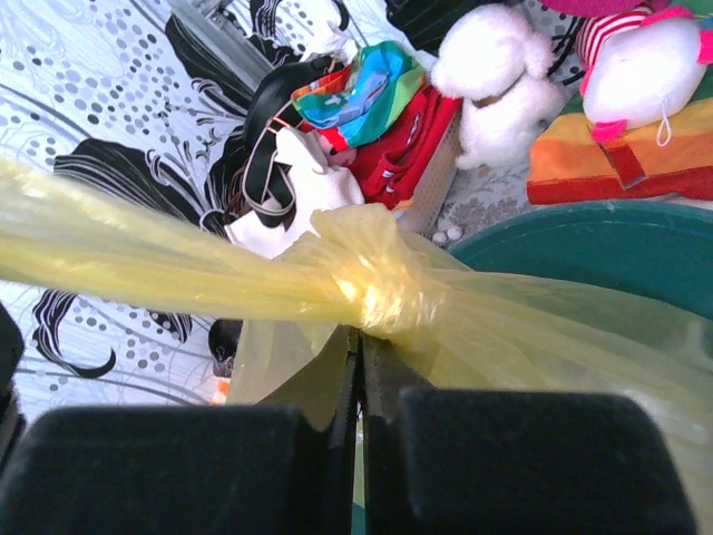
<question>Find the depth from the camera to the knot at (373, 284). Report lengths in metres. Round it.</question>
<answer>Its depth is about 0.13 m.</answer>
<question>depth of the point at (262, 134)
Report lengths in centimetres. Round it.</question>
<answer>Approximately 68 cm.</answer>
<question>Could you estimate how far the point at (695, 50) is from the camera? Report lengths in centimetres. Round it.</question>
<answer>Maybe 43 cm.</answer>
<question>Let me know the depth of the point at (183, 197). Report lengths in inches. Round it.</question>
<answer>I'd estimate 29 in.</answer>
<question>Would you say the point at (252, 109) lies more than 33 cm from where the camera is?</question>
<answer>Yes.</answer>
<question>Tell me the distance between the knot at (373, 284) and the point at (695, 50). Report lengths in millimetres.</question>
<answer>Approximately 504 mm.</answer>
